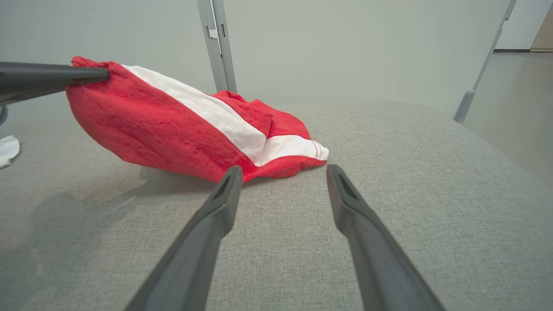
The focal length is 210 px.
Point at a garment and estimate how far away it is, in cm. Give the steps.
Location: (183, 131)
Opposite edges: (67, 95), (318, 165)
Size in pixels = √((318 - 67)² + (165 - 95)²) = 261 px
Actual size ≈ 24.7 cm
Distance from the camera = focal length × actual size / size in pixels = 210 × 24.7 / 261 = 19.9 cm
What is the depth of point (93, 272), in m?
0.175
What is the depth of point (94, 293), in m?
0.163
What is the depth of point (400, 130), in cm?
33.6
